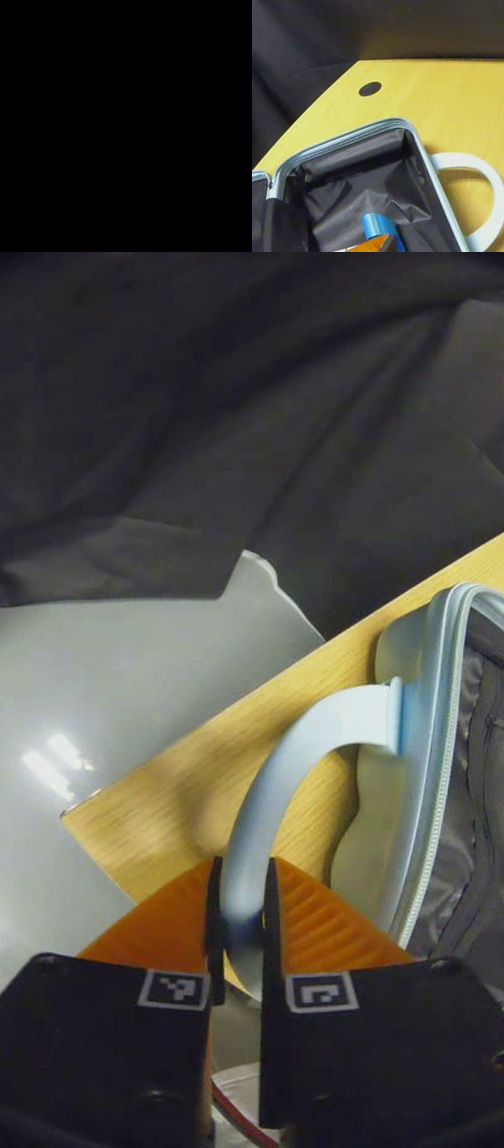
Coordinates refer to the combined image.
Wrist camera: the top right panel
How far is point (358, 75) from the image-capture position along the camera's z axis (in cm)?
75.4

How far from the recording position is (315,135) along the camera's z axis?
602 mm

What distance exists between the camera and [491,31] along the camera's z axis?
1.650 feet

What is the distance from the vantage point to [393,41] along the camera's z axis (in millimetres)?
652

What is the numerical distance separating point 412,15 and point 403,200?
0.44 metres

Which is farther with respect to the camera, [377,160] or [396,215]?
[377,160]

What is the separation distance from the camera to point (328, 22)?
27.29 inches

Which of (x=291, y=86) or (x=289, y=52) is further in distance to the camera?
(x=291, y=86)

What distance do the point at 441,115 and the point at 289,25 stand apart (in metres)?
0.59

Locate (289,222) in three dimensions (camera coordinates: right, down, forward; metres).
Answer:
(-0.129, 0.143, 0.341)

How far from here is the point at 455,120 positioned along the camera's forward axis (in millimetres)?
469

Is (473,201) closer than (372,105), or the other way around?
(473,201)

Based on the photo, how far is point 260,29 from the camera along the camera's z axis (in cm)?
84.3

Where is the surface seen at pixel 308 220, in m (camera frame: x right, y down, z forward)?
(-0.111, 0.155, 0.381)

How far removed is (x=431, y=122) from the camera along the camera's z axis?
1.610 feet

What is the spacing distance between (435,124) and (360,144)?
151 millimetres

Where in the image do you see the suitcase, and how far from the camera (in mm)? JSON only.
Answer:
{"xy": [395, 151], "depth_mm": 407}

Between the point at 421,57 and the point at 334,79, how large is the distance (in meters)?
0.34
